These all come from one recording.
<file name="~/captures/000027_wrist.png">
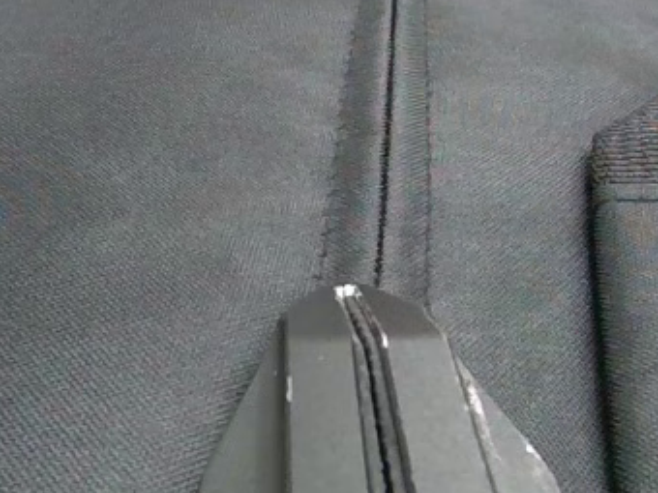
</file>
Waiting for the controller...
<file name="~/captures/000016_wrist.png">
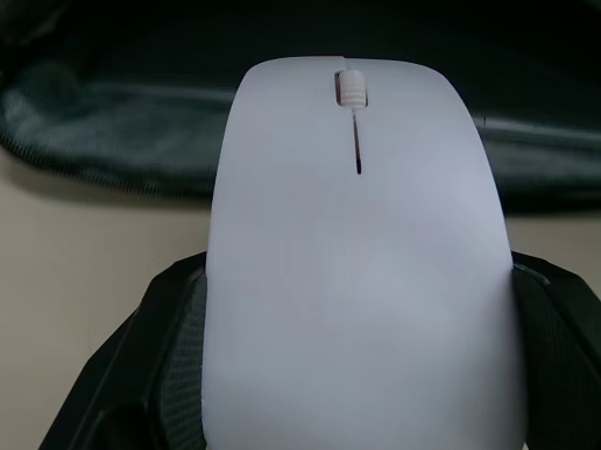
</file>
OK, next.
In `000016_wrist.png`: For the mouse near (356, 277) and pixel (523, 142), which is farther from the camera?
pixel (523, 142)

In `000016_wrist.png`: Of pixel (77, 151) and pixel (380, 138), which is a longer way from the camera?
pixel (77, 151)

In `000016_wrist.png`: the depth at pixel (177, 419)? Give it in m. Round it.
approx. 0.06 m

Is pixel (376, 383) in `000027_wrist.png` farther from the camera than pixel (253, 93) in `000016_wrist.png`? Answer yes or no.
no

